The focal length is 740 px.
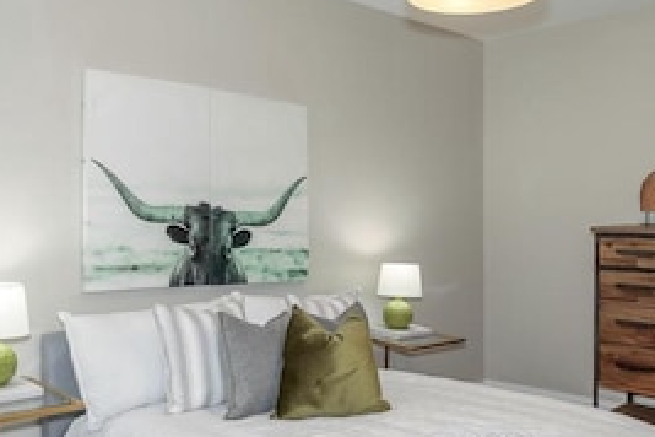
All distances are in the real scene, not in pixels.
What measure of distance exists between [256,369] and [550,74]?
10.5 ft

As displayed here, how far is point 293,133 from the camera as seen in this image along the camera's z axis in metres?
4.11

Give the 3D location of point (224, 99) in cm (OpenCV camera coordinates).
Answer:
(-53, -61, 379)

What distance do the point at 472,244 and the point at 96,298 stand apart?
2.84m

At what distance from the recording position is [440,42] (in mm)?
5075

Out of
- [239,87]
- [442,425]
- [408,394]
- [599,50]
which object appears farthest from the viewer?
[599,50]

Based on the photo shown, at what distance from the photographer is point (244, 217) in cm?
386

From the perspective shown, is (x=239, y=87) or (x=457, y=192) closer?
(x=239, y=87)

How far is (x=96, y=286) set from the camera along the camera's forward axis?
10.9ft

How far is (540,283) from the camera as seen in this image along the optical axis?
5.06m

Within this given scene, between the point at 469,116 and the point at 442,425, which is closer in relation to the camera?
the point at 442,425

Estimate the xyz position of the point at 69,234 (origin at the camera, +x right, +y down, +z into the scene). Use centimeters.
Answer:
(-114, 7, 327)

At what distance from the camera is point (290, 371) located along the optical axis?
2873 mm

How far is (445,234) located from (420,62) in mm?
1172

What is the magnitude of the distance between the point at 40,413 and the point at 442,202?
10.3ft

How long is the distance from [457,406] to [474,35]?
124 inches

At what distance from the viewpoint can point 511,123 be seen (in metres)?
5.26

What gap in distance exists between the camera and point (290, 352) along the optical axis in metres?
2.92

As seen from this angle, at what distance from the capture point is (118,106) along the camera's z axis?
3404mm

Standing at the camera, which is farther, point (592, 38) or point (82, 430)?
point (592, 38)

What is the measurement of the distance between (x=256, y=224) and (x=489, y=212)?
2.13m

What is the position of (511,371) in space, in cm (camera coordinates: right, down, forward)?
(130, 109, 520)

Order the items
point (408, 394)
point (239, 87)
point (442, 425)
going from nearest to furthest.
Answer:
point (442, 425), point (408, 394), point (239, 87)
